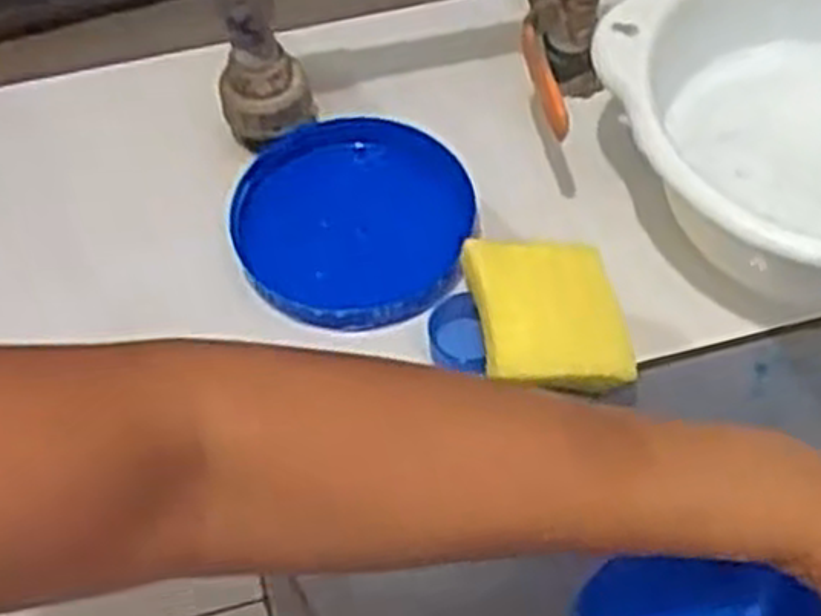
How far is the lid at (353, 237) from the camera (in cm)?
58.8
